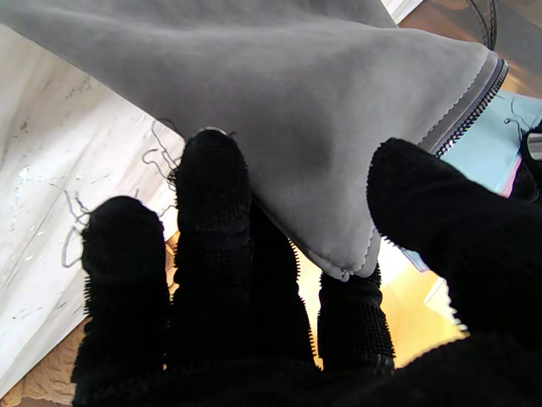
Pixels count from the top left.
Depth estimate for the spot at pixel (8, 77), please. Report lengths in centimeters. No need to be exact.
13 cm.
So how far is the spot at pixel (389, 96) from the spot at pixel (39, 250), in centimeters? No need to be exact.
28 cm.
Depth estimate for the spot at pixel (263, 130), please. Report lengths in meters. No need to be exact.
0.12 m.
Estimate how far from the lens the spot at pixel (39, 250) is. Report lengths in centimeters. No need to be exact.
25 cm.
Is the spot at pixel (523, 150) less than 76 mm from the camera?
No.
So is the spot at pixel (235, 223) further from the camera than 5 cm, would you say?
Yes.
